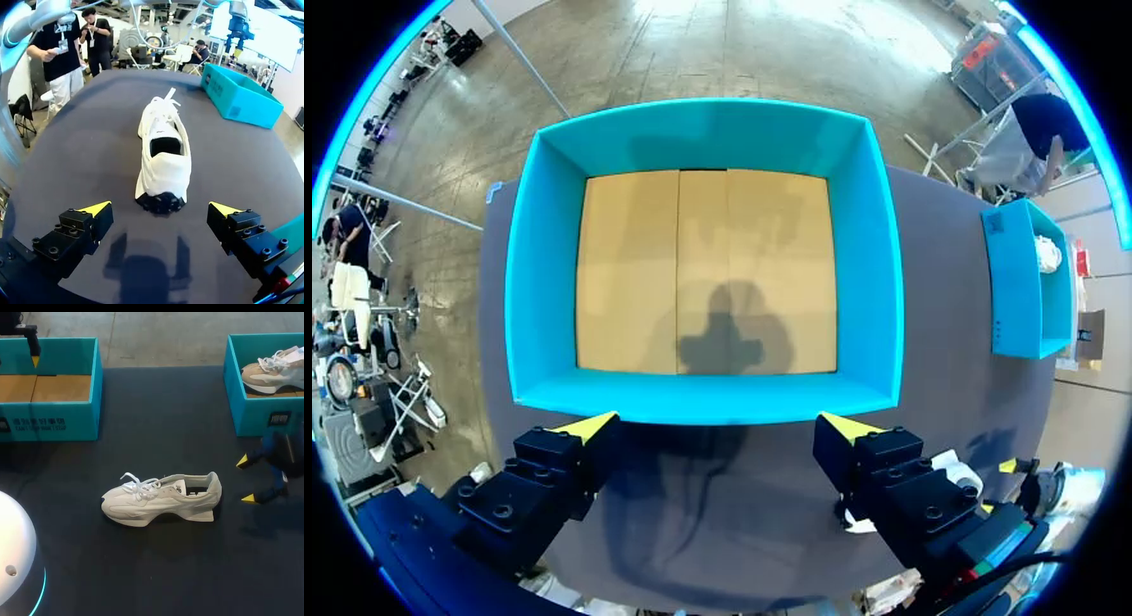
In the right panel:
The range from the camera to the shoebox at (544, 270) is 10.4 inches.
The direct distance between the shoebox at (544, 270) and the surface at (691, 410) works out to 8.9 inches.
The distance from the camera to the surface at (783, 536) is 13.5 inches.
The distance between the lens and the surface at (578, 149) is 10.3 inches.
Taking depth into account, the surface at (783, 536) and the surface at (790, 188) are 22.1 inches apart.
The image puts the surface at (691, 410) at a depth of 8.6 inches.
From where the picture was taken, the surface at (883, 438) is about 2.7 inches away.
